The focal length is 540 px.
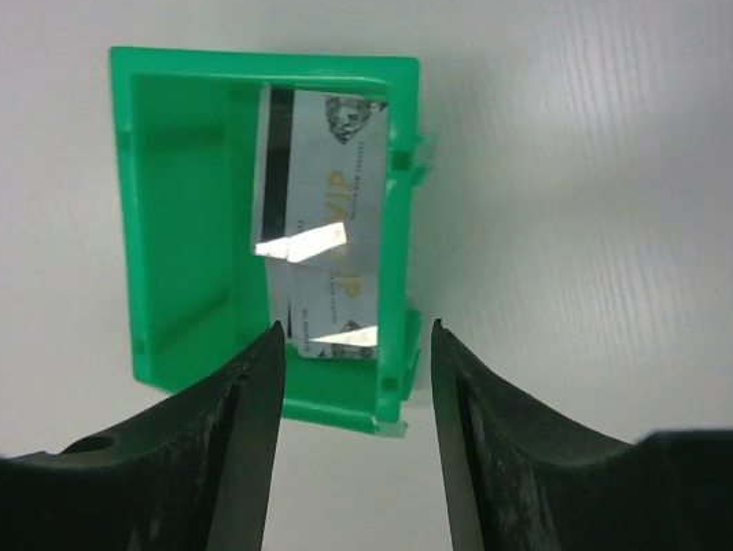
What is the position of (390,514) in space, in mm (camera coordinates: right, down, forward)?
(15, 145, 327)

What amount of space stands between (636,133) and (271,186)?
0.589 feet

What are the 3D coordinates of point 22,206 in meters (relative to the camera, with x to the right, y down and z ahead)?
(-0.203, -0.041, 0.320)

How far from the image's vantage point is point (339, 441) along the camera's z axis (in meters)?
0.32

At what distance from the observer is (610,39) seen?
0.23 m

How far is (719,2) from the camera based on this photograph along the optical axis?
223mm

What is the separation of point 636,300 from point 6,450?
0.42m

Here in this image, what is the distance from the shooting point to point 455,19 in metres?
0.25

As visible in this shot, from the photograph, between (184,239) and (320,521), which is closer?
(184,239)

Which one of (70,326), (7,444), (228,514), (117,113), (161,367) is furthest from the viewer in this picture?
(7,444)

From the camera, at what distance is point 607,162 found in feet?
0.82

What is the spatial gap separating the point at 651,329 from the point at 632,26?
0.14 m

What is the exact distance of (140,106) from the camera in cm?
21.4

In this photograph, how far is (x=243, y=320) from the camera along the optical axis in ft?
1.02

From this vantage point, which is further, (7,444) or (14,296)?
(7,444)

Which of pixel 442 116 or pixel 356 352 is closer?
pixel 442 116

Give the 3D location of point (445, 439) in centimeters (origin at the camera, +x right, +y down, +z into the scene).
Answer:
(1.8, 3.6, 12.0)

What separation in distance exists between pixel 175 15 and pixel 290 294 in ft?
0.51

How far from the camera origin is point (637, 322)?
0.27 meters

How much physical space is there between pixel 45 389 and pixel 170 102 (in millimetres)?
231

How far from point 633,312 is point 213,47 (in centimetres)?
25.0

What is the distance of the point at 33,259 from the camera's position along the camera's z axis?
329mm

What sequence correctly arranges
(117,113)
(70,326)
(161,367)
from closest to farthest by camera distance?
(117,113)
(161,367)
(70,326)
